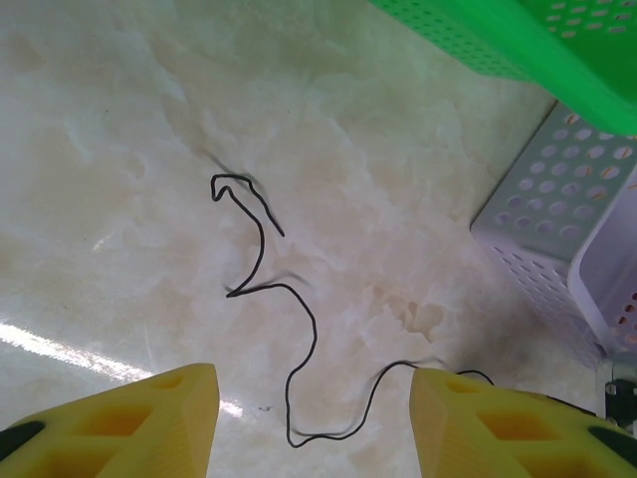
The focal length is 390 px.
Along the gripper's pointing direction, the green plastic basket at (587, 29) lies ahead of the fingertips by 7.3 inches.
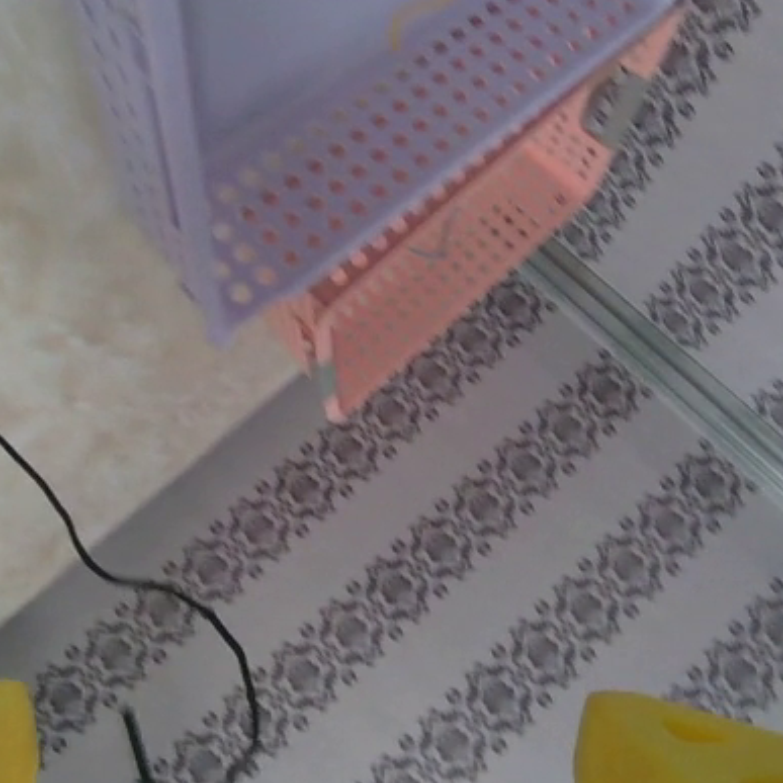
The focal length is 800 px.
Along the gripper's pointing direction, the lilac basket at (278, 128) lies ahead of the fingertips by 13.8 inches.
